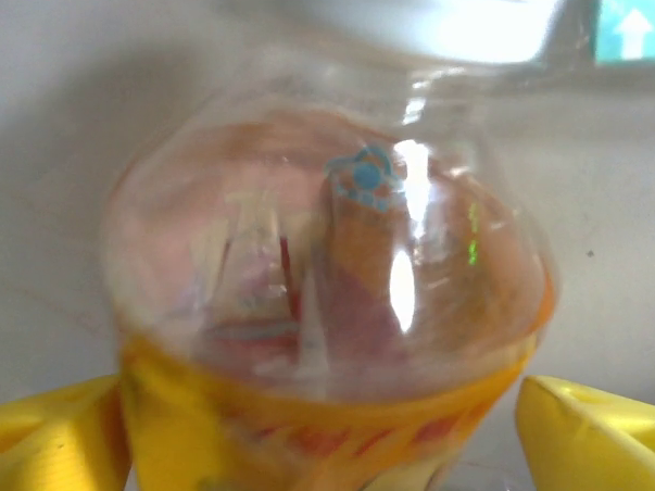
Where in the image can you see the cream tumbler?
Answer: Not in view
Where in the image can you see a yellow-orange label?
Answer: 295,445
